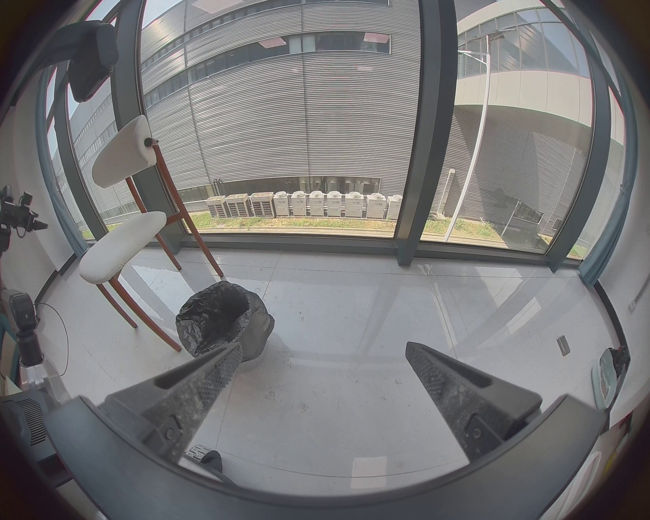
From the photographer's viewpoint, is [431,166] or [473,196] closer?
[431,166]

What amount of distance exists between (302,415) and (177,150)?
136.8cm

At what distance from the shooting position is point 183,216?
58.5cm

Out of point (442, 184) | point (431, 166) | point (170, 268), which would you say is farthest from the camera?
point (170, 268)

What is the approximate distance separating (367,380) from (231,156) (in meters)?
1.136

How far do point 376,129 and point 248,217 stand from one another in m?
0.817

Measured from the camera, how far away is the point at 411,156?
670 mm

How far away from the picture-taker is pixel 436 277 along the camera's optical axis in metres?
0.824

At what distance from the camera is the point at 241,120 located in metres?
0.634

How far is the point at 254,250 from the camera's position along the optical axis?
1.003m

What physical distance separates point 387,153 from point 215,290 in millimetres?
865

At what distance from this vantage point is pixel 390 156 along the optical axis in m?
0.698

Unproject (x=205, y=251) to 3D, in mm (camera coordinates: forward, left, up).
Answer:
(730, 559, 44)

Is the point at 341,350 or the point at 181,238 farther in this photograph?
the point at 181,238

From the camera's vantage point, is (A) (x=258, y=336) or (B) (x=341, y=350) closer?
(A) (x=258, y=336)

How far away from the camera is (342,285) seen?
799mm

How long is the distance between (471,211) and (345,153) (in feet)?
2.512

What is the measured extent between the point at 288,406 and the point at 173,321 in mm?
655

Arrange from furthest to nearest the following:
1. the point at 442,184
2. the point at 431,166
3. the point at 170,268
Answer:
the point at 170,268, the point at 442,184, the point at 431,166

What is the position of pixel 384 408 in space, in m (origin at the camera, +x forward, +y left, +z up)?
(0.426, -0.185, -0.453)

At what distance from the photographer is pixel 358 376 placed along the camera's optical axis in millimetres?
508

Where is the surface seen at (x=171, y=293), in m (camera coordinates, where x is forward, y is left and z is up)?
(0.754, 0.824, -0.177)

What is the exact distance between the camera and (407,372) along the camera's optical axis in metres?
0.505
